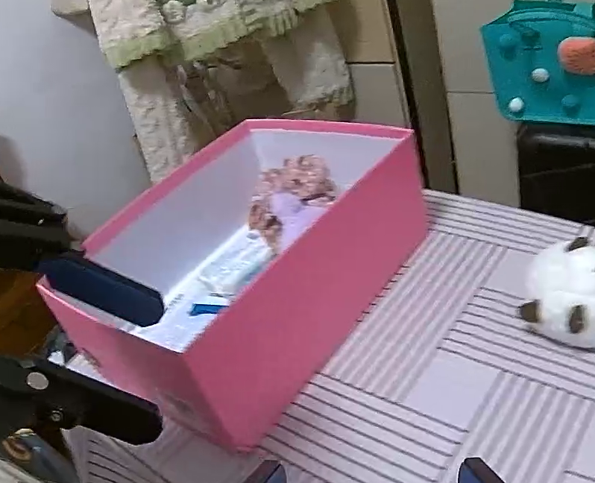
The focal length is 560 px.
1. Check if the pink box at x=305, y=309 is closer to camera than the white plush at x=578, y=297. Yes or no?
no
2. Camera-to-spot at pixel x=135, y=262 range?
0.496 meters
3. I need to know: is the striped cloth at x=526, y=443 nearer the camera than the spot at pixel x=188, y=153 is? Yes or no?
yes
4. Compute the depth of the spot at pixel x=489, y=101 in camera coordinates.
1.123 meters
5. Guess how far the spot at pixel x=118, y=265 is from the lens.
0.483 meters
